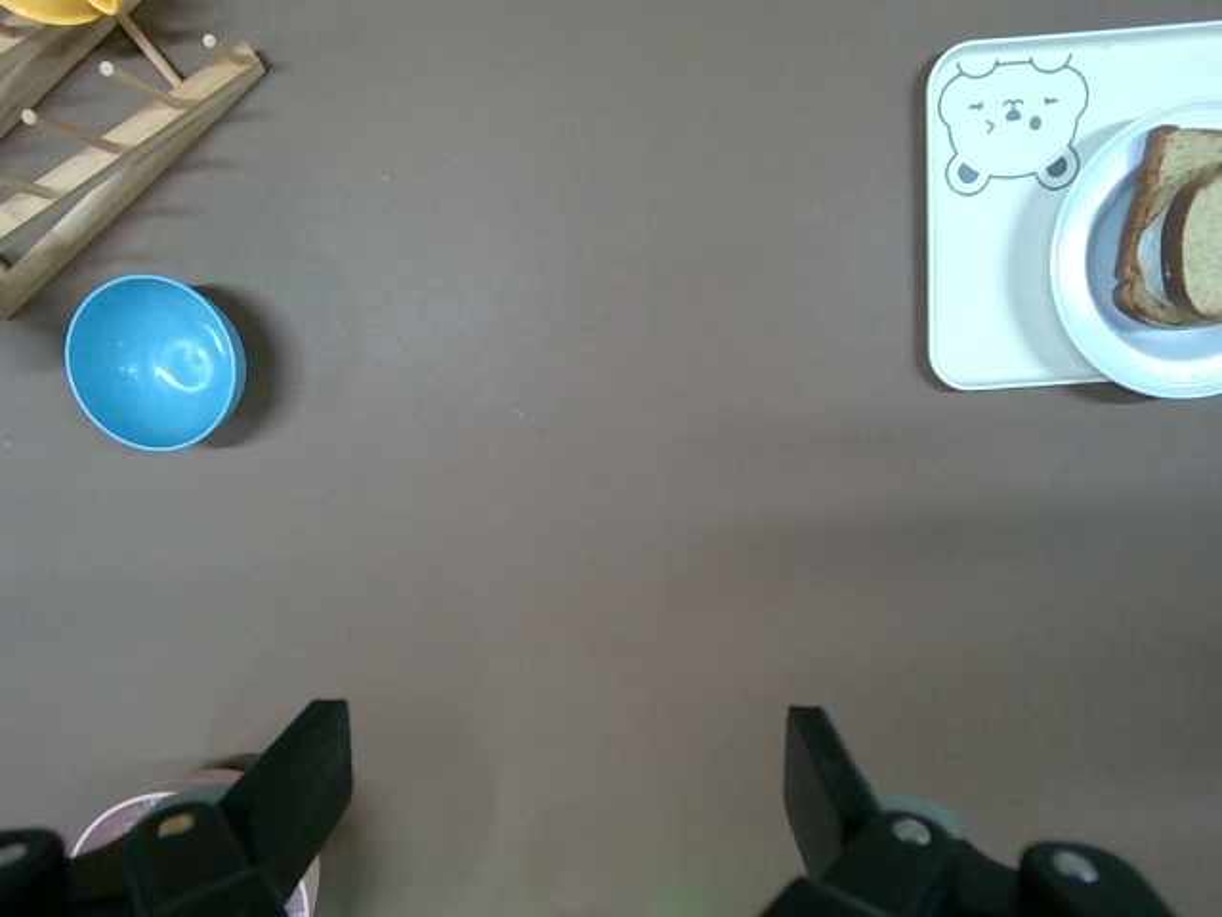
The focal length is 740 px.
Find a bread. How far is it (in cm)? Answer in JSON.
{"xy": [1194, 214], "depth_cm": 51.5}
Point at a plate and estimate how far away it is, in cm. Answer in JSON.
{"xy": [1152, 362], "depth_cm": 60.0}
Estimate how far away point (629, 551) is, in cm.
63.6
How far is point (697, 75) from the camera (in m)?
0.582
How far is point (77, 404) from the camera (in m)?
0.631
